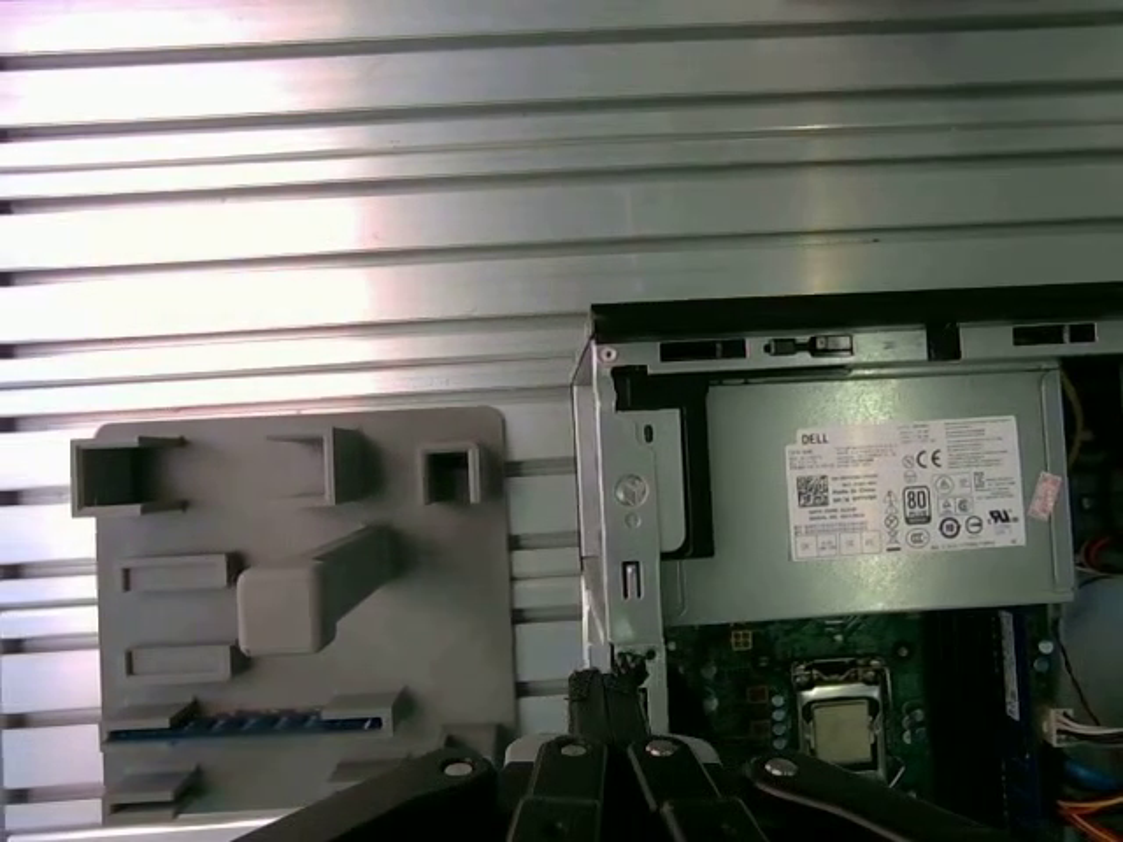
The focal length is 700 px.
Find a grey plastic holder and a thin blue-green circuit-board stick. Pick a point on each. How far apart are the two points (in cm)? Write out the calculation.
Grey plastic holder: at (465, 614), depth ~ 36.9 cm
Thin blue-green circuit-board stick: at (248, 720), depth ~ 35.5 cm
Offset across the image ~ 12.2 cm
Depth offset = 36.9 - 35.5 = 1.4 cm
Distance = sqrt(offset across the image**2 + depth offset**2) = sqrt(12.2**2 + 1.4**2) = 12.3 cm
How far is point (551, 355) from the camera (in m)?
0.38
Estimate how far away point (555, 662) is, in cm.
37.6
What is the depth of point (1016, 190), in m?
0.39
